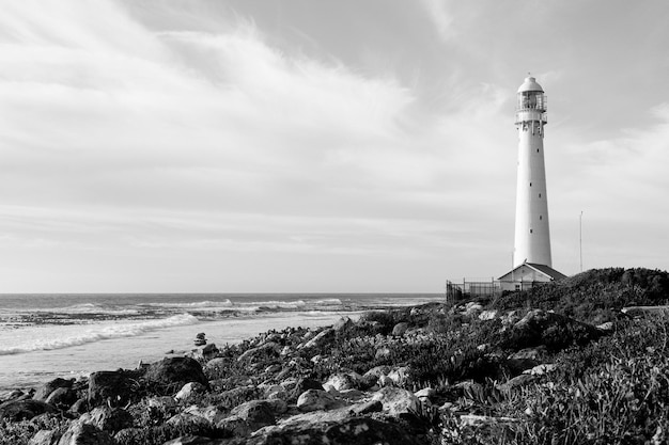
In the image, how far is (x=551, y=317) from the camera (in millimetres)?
13406

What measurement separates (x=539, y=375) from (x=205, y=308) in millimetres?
71910

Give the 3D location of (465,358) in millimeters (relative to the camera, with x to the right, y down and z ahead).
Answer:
(2276, 2359, 10070)

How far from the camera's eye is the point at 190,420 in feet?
19.5

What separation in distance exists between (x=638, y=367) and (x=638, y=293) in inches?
755

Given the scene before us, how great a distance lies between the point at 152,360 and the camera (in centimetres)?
2272

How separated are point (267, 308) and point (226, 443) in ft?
227

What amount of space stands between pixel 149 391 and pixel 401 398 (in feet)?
25.6

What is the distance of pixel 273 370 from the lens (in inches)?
612

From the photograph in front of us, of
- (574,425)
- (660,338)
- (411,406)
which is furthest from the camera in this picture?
(660,338)

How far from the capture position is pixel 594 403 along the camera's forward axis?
461 centimetres

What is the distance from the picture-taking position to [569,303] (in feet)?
72.2

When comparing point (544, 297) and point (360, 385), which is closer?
point (360, 385)

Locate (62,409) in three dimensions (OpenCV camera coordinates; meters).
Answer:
(-5.82, 4.00, 12.39)

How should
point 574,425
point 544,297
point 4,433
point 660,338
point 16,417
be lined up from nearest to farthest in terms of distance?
point 574,425 → point 660,338 → point 4,433 → point 16,417 → point 544,297

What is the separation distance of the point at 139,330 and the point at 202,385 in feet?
92.5

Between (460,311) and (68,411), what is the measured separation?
1796cm

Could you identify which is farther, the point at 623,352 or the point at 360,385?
the point at 360,385

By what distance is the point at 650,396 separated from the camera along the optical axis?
454cm

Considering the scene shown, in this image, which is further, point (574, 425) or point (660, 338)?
point (660, 338)

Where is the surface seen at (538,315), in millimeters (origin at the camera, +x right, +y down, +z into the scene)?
(4714, 2153, 13414)

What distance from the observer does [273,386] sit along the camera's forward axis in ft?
31.7

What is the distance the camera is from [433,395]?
7805 mm
